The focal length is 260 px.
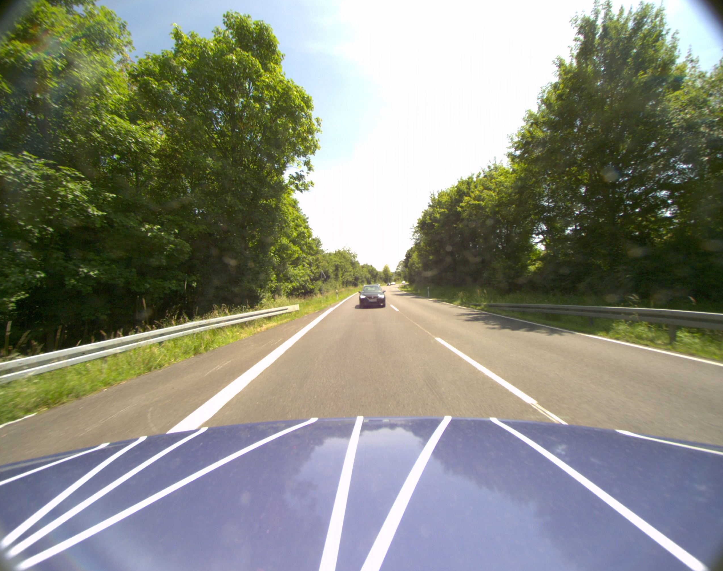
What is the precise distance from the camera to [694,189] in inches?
345

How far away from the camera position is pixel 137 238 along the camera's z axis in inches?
392

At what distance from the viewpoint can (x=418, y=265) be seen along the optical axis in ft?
201

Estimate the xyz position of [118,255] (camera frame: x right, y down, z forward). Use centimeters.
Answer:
(-897, -110, 958)

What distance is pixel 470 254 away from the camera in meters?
26.6

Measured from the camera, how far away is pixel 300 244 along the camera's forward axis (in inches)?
1069

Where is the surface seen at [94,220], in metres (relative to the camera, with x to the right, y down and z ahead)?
(-9.13, -2.23, 8.88)

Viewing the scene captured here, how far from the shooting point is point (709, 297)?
8296mm

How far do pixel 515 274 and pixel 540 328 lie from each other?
37.4 feet

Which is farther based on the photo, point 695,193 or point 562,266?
point 562,266

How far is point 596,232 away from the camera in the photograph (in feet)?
40.3

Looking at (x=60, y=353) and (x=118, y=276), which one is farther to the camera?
(x=60, y=353)

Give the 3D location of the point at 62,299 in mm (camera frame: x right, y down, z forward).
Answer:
(-10669, 502, 9244)

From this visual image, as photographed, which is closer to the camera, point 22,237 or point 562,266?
point 22,237

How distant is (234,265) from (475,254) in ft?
70.9

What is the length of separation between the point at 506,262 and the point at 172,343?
19575mm

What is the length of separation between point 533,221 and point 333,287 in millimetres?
31707

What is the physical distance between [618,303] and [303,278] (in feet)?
88.9

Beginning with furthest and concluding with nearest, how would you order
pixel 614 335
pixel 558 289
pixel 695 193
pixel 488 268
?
1. pixel 488 268
2. pixel 558 289
3. pixel 695 193
4. pixel 614 335

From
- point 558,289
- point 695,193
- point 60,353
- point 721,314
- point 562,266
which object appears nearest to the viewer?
point 721,314

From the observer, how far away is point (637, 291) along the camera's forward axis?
398 inches

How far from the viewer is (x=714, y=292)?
337 inches

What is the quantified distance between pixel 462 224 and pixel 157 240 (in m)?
25.6
